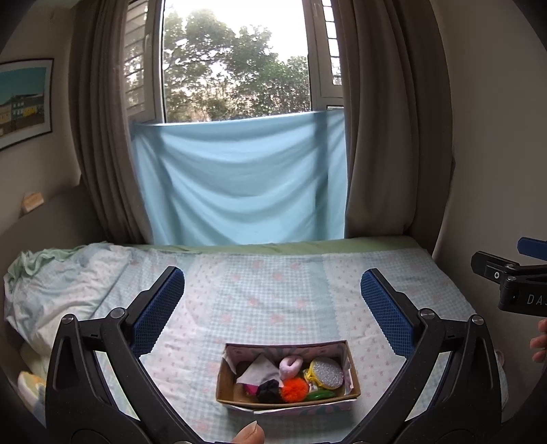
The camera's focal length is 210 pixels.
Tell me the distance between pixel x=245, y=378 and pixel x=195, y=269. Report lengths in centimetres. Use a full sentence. The distance of pixel x=245, y=378 from pixel x=195, y=269 is about 58.2 centimetres.
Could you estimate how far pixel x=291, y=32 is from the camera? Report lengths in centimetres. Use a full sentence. From where the picture was taken, pixel x=291, y=32 is about 84.6 centimetres away.
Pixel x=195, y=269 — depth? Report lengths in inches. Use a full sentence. From the viewpoint of this photo, pixel x=195, y=269 is 34.8 inches away.
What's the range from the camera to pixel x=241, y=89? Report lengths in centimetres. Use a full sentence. Relative to the camera, pixel x=241, y=89 sits at a depth of 99.2 centimetres.
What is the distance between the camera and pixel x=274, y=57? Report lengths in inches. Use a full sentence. The distance between the lens and pixel x=274, y=57 is 36.1 inches.
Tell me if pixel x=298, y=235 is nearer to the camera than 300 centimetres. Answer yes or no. yes
